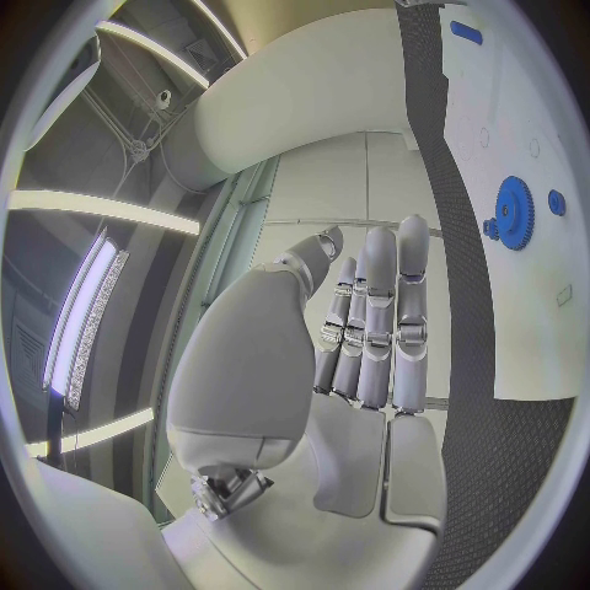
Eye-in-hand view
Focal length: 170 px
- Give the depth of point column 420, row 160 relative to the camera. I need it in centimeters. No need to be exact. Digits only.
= 100
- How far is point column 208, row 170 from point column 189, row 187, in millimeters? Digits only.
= 407
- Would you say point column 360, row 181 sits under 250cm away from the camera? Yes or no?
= Yes.
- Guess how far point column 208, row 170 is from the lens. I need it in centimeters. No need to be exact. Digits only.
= 146
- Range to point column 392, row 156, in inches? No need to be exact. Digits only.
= 44
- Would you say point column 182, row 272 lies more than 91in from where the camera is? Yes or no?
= No.
